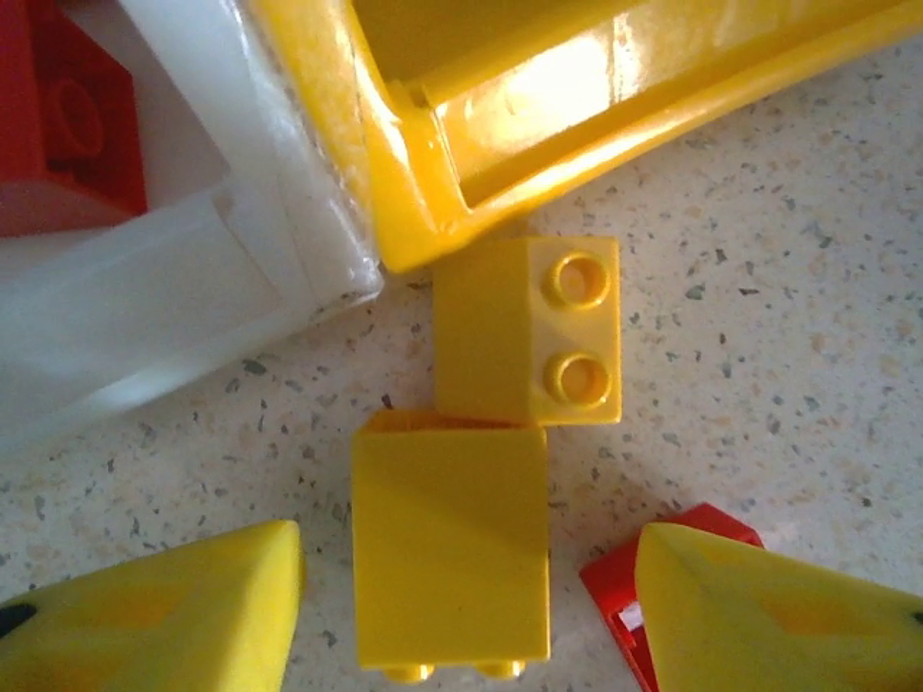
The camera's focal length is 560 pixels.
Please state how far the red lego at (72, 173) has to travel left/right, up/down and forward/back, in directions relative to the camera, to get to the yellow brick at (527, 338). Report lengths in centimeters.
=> 7.8 right, 2.8 down, 0.3 back
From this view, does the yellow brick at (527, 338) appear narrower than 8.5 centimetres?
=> Yep.
